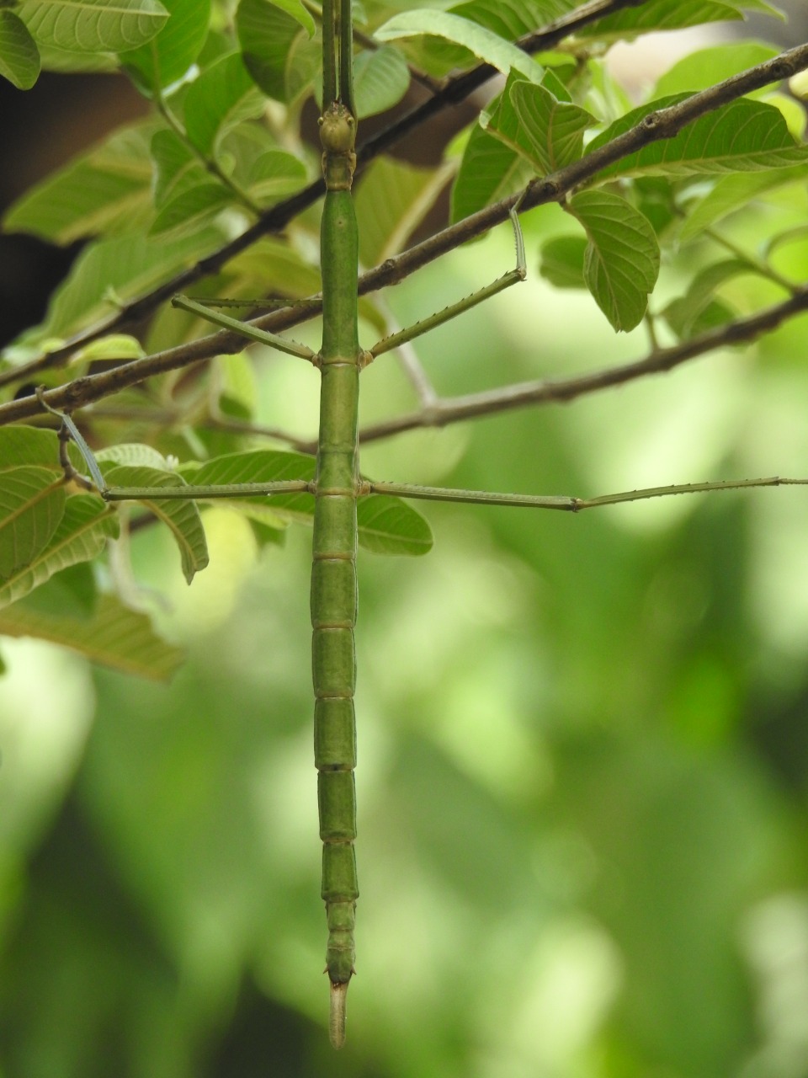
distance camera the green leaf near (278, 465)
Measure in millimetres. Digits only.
253
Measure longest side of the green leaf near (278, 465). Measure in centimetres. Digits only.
3.9
